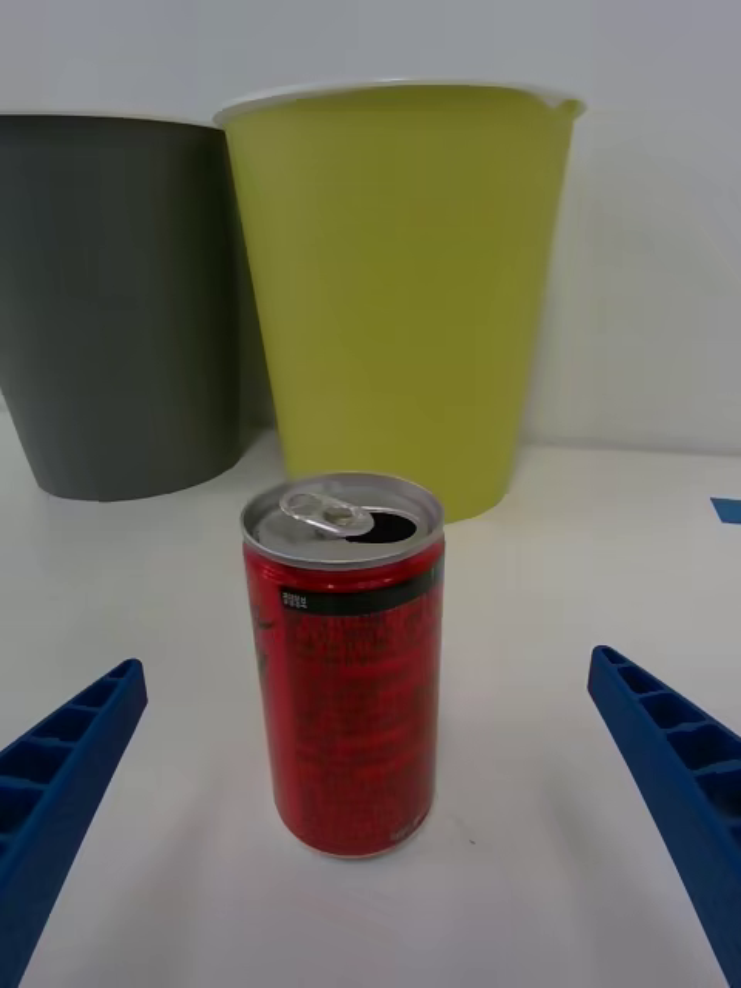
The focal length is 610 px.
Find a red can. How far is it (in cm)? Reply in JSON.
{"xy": [343, 664], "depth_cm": 14.3}
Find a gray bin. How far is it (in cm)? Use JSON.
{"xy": [115, 300], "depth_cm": 35.8}
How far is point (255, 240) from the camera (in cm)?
32.7
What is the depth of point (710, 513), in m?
0.382
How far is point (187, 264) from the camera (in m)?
0.374
